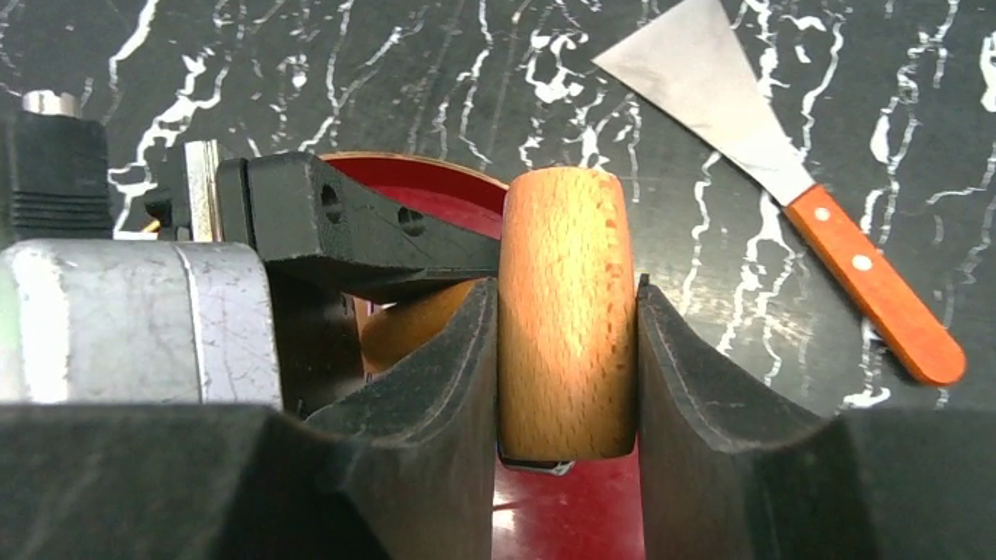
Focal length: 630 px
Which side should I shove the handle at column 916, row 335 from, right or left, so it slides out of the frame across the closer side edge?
left
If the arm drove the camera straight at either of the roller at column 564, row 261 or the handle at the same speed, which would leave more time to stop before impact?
the handle
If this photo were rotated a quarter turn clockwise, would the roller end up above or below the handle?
above
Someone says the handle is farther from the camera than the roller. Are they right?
yes
